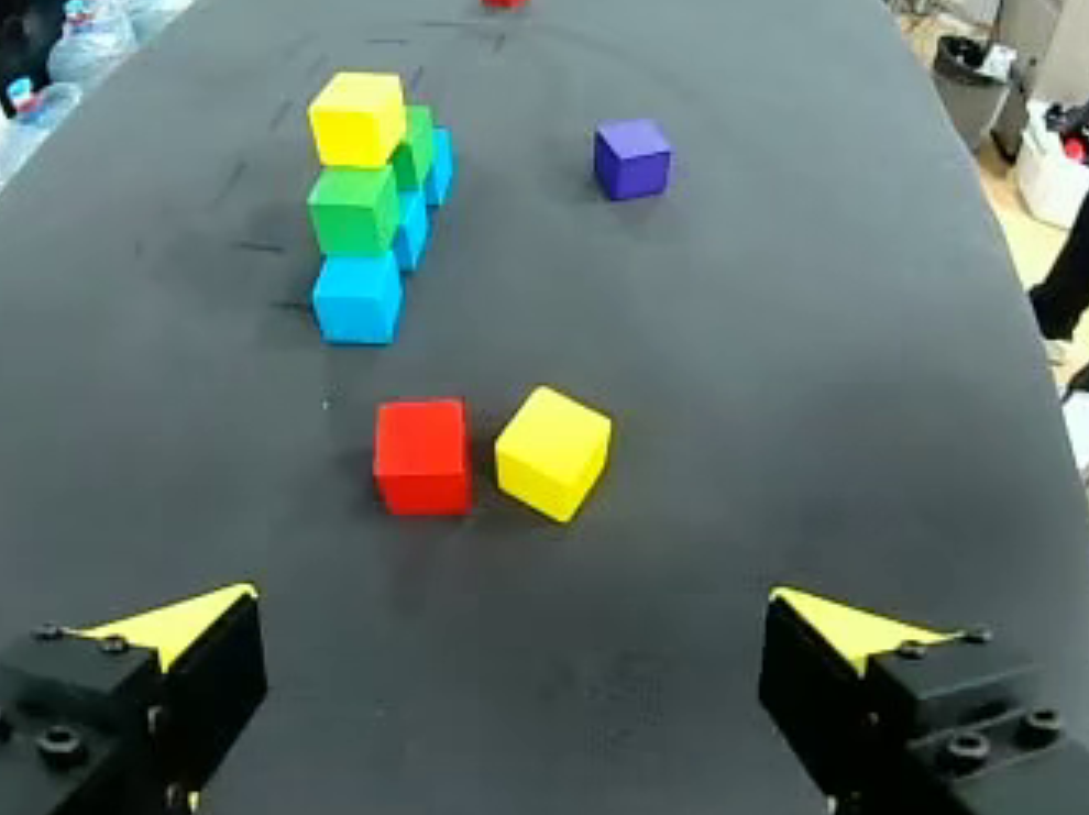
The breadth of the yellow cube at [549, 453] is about 0.037 m.
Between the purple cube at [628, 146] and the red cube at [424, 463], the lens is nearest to the red cube.
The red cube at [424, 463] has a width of 0.031 m.
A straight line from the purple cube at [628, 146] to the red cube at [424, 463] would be 0.201 m long.
